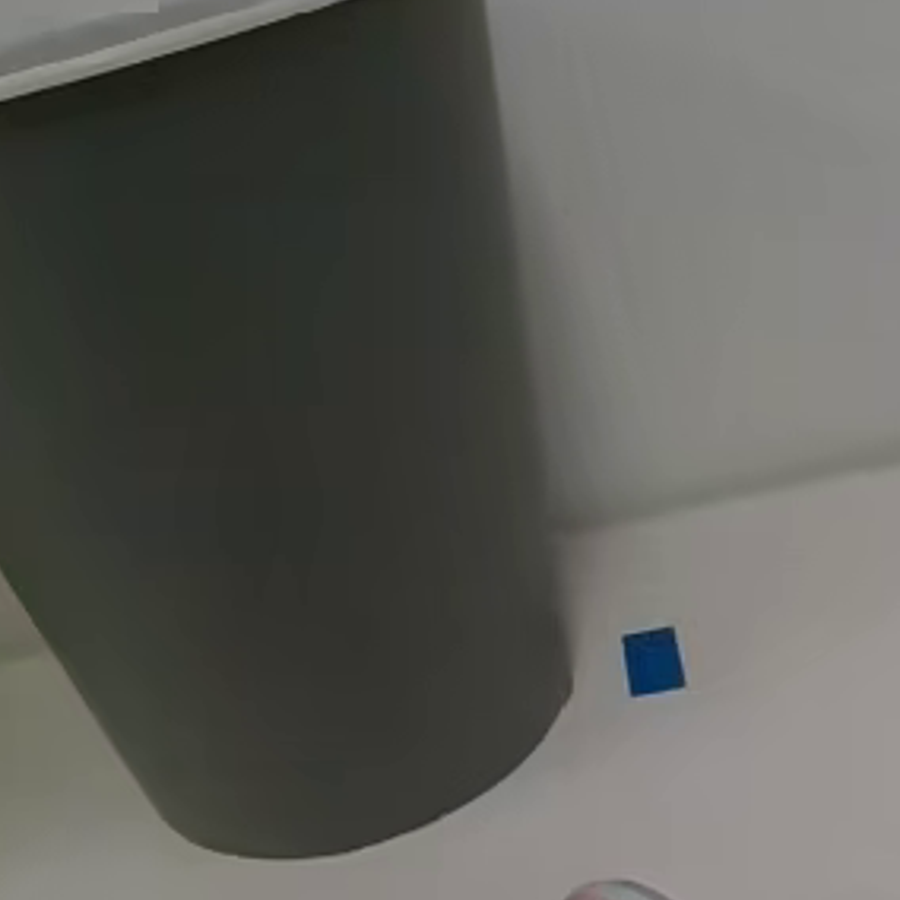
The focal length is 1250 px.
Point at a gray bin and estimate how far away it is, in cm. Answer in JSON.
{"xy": [229, 432], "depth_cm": 30.1}
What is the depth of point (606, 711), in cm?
41.4
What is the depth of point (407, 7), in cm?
27.5
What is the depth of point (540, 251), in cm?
46.3
